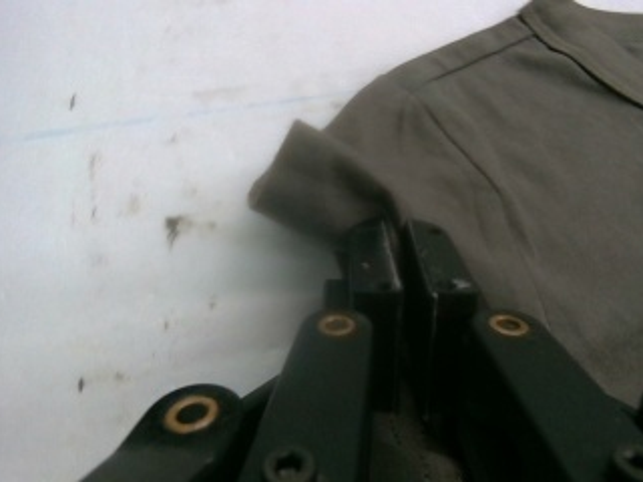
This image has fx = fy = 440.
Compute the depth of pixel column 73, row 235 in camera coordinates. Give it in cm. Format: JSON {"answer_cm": 11.7}
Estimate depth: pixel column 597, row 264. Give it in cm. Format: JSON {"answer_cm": 9.8}
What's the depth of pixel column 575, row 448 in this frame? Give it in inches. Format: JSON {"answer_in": 1.8}
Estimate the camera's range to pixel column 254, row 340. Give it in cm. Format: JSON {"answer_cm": 10.5}
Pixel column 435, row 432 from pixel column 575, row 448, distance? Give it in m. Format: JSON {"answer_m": 0.036}
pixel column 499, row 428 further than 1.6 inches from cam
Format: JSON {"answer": true}
